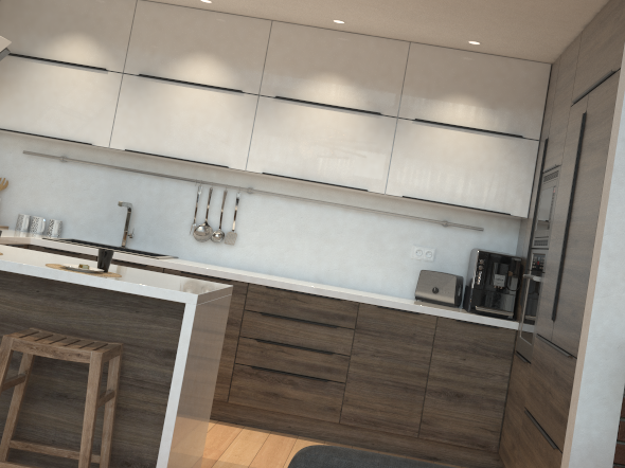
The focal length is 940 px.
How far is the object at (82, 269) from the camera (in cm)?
375.0
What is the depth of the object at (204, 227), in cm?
599.3
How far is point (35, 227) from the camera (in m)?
5.966
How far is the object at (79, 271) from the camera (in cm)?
379.2
